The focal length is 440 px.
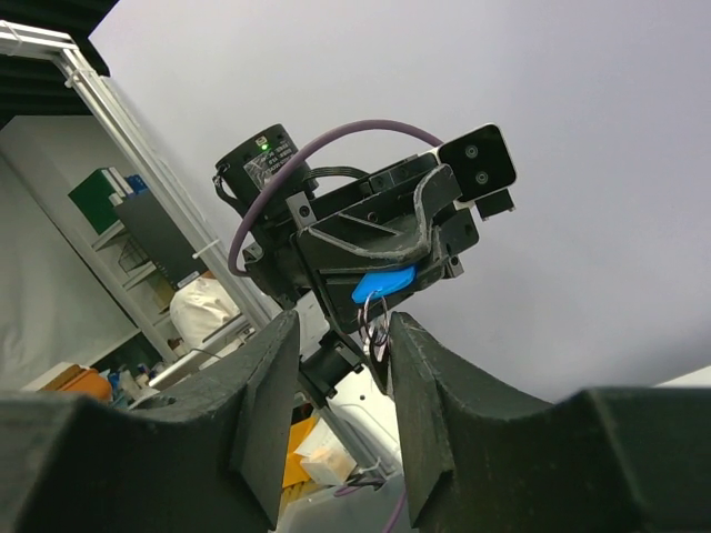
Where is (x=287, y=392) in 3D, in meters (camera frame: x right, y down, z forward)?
(-0.018, 0.034, 0.118)

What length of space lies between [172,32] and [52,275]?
274.2 cm

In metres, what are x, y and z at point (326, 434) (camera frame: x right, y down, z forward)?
(-0.058, 0.367, 0.942)

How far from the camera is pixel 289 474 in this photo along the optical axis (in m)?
0.968

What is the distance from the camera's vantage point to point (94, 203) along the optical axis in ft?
9.236

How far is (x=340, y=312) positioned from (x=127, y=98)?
667mm

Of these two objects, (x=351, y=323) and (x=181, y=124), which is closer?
(x=351, y=323)

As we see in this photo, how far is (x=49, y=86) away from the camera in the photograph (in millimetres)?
2916

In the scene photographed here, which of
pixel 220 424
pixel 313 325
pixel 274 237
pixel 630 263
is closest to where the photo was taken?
pixel 220 424

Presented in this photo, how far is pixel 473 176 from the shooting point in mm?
280

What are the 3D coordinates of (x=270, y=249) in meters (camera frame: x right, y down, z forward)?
(-0.061, -0.012, 0.324)

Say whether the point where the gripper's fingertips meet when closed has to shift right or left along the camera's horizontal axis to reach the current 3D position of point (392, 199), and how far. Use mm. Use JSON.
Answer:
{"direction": "right", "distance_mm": 24}

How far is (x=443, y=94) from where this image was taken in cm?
59.8

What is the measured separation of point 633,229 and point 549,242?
0.370 feet

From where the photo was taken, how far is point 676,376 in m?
0.669

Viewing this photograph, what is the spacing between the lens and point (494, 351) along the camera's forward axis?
71.8 centimetres

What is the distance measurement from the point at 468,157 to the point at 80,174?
134.63 inches

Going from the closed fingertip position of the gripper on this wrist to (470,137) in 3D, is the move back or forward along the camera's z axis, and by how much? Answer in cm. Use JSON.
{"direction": "forward", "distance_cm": 12.7}

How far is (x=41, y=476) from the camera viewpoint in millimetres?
30

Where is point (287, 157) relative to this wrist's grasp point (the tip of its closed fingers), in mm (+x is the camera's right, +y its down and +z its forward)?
(-41, -91, 145)

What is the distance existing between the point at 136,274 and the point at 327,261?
9.843 feet

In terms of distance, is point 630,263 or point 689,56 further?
point 630,263

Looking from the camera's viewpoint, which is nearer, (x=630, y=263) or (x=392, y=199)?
(x=392, y=199)

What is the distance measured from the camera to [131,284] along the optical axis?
2.883m

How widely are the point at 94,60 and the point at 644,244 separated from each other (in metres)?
0.932

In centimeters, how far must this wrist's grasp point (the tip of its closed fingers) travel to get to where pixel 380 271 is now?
3.0

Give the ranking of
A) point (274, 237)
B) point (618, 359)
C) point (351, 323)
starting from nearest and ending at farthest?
point (351, 323), point (274, 237), point (618, 359)
